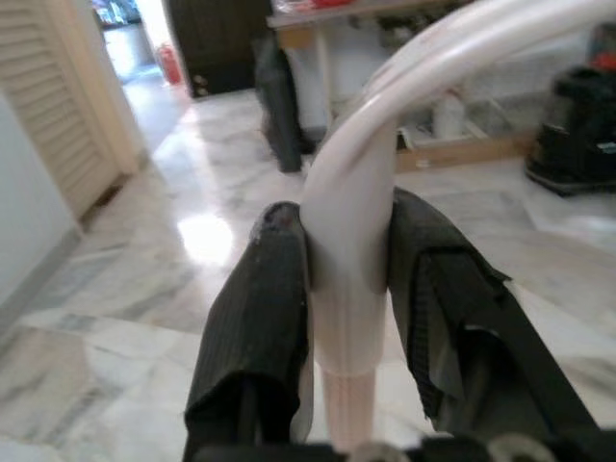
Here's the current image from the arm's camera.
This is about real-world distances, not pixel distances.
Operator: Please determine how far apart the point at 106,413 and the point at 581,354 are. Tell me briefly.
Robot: Around 109.3cm.
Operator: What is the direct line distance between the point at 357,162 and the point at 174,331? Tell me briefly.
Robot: Just about 112.4cm.
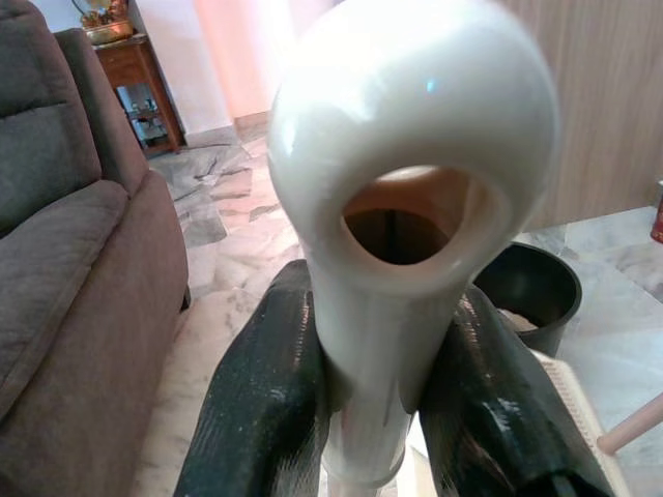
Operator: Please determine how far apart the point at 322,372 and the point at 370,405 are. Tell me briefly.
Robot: Around 1.3cm.
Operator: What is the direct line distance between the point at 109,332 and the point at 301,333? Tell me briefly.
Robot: Just about 85.1cm.
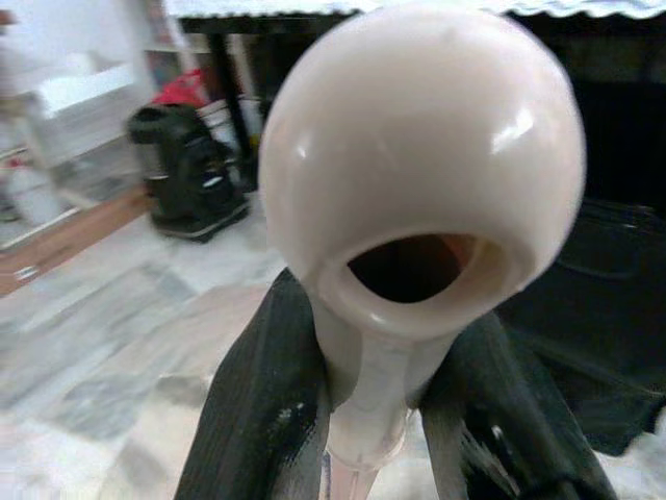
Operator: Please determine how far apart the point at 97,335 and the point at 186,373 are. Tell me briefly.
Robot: Around 29.9cm.
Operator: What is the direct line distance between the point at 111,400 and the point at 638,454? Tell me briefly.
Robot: Just about 105.8cm.
